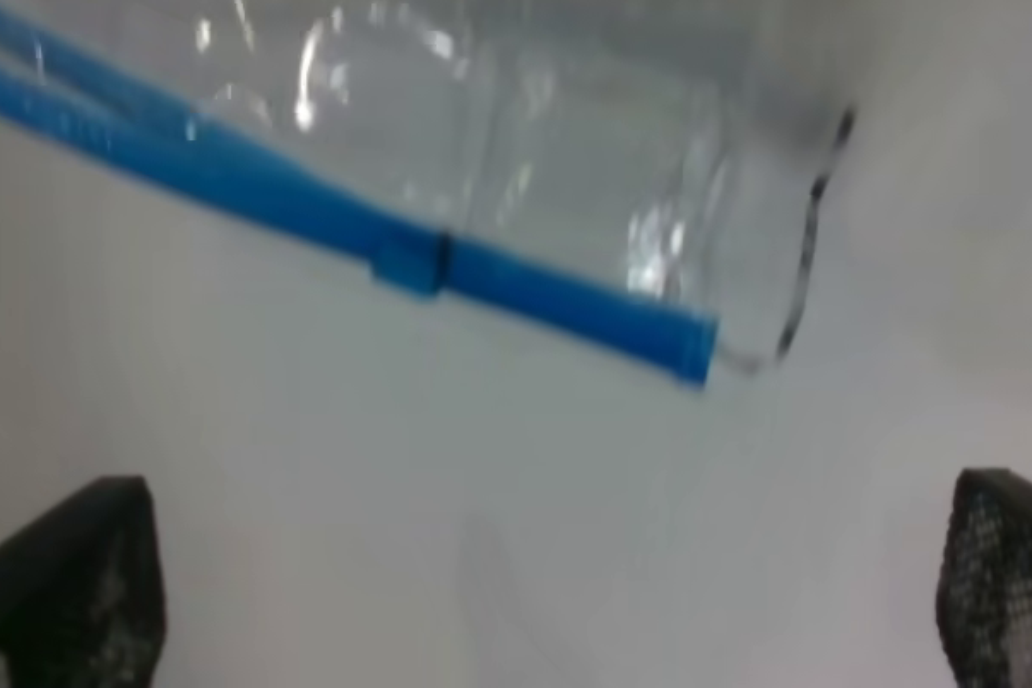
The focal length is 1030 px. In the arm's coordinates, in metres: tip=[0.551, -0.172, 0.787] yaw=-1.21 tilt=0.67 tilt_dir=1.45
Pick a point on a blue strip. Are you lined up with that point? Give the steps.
Blue strip: pixel (593, 307)
Spot straight below the gripper: (785, 423)
Error right in the picture ~ -0.039 m
Error up in the picture ~ 0.018 m
Picture right, in the arm's axes = (cos(yaw), sin(yaw)) = (cos(-1.21), sin(-1.21)) = (0.353, -0.936)
Picture up, in the arm's axes = (-sin(yaw), cos(yaw)) = (0.936, 0.353)
Move = error right * picture right + error up * picture up = -0.039 * (0.353, -0.936) + 0.018 * (0.936, 0.353) = (0.003, 0.043) m
Target = tip + move = (0.551, -0.172) + (0.003, 0.043) = (0.554, -0.129) m
Length of the move = sqrt(0.003**2 + 0.043**2) = 0.043 m
Lined up (within 0.02 m)? 0.043 >= 0.02, so no
